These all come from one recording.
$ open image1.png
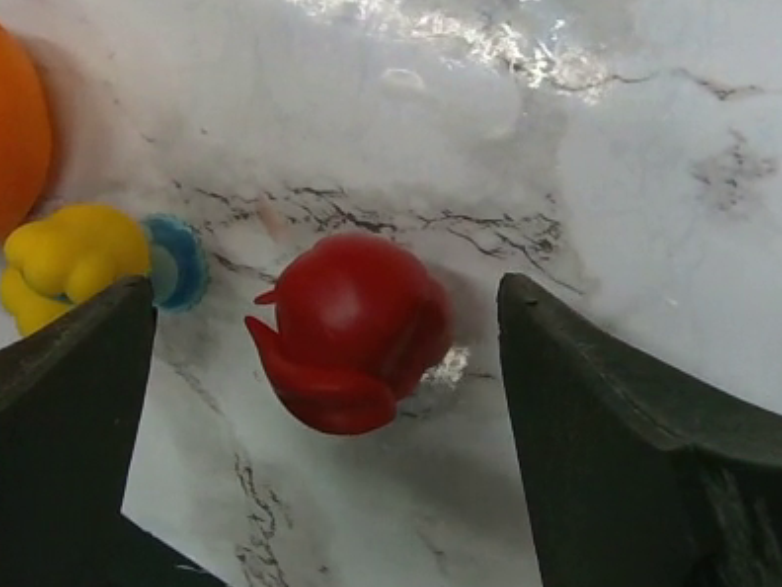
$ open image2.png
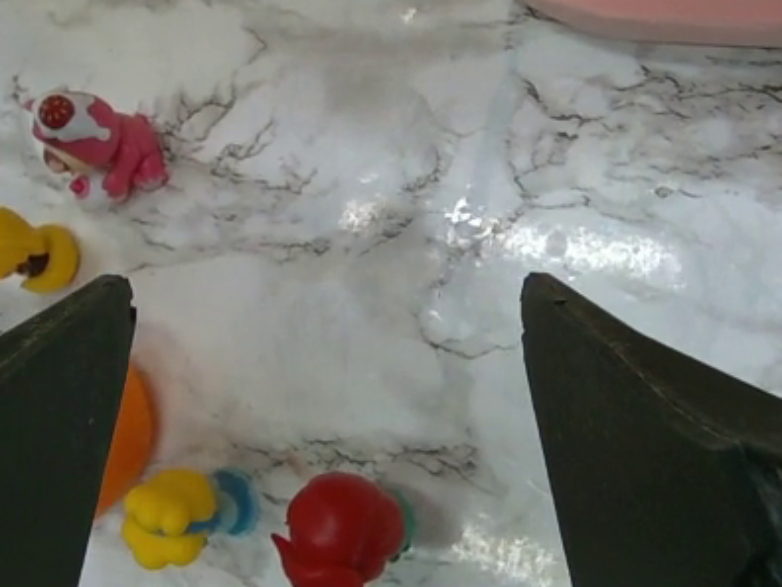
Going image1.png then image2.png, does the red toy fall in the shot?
yes
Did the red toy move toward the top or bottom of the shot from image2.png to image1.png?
top
